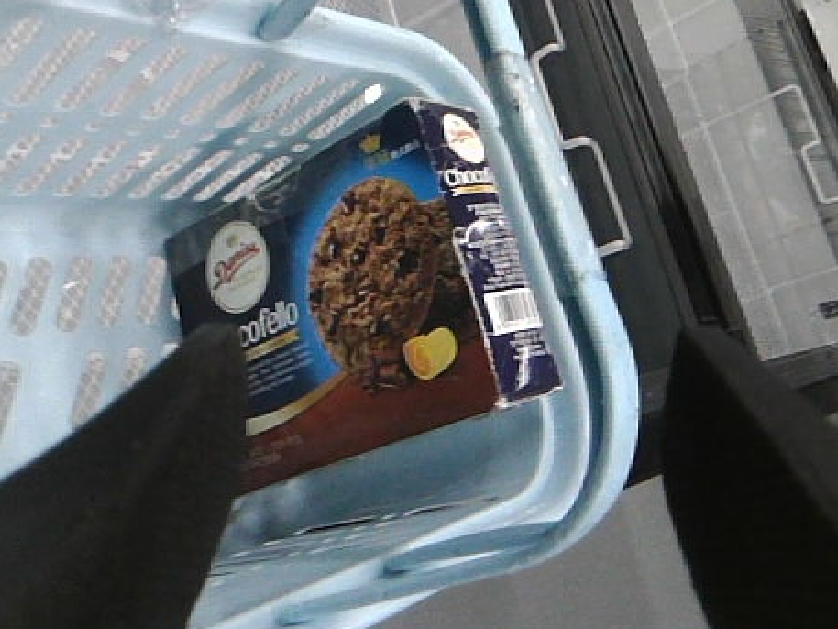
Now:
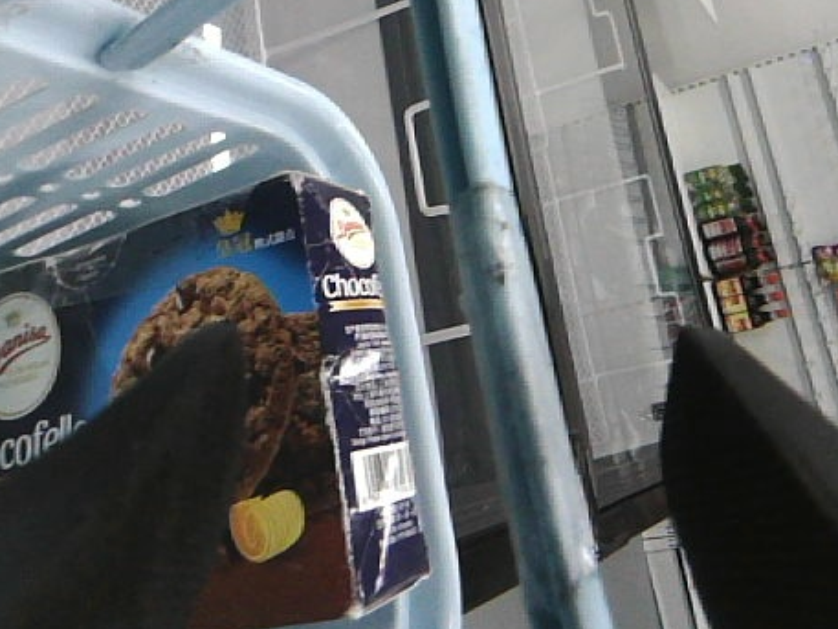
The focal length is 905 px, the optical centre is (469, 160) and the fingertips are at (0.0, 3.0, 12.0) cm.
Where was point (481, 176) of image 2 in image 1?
[498, 48]
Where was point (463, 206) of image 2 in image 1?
[489, 68]
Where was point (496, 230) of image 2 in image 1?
[511, 78]
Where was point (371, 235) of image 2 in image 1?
[480, 139]
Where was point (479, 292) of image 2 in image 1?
[510, 116]
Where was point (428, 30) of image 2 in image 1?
out of view
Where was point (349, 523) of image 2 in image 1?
[488, 343]
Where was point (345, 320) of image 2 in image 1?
[466, 201]
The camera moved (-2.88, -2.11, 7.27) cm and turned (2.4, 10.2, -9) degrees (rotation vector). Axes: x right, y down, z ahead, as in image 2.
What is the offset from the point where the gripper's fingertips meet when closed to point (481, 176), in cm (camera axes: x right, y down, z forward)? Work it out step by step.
Same point in image 1: (498, 48)
Lens distortion: small
With the camera's turn undone = (498, 48) rotated by (-2.4, -10.2, 9) degrees = (351, 79)
Shift in x = 351 - 481 = -130 px
Pixels from centre = 351 - 469 = -118 px
Depth = (focal length · move right - pixels from centre · move ahead) / shift = (905 · (-2.88) - (-118) · 7.27) / (-130) = (-2606.4 - (-857.86)) / (-130) = -1748.54 / (-130) = 13.5 cm
Right of the camera = (x - centre x) · depth / focal length = (481 - 469) · 13.5 / 905 = 0.2 cm
Down from the camera = (y - centre y) · depth / focal length = (176 - 160) · 13.5 / 905 = 0.2 cm
From the fingertips = (right, down, depth) - fingertips = (0.2, 0.2, 13.5) - (0.0, 3.0, 12.0) = (0.2, -2.8, 1.5) cm
Would closing now pinch that exact spot? no
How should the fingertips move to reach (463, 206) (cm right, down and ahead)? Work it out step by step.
Same point in image 1: (489, 68)
Lens distortion: small
With the camera's turn undone = (489, 68) rotated by (-2.4, -10.2, 9) degrees = (339, 97)
Shift in x = 339 - 463 = -124 px
Pixels from centre = 339 - 469 = -130 px
Depth = (focal length · move right - pixels from centre · move ahead) / shift = (905 · (-2.88) - (-130) · 7.27) / (-124) = (-2606.4 - (-945.1)) / (-124) = -1661.3 / (-124) = 13.4 cm
Right of the camera = (x - centre x) · depth / focal length = (463 - 469) · 13.4 / 905 = -0.1 cm
Down from the camera = (y - centre y) · depth / focal length = (206 - 160) · 13.4 / 905 = 0.7 cm
From the fingertips = (right, down, depth) - fingertips = (-0.1, 0.7, 13.4) - (0.0, 3.0, 12.0) = (-0.1, -2.3, 1.4) cm
Would closing now pinch that exact spot? no
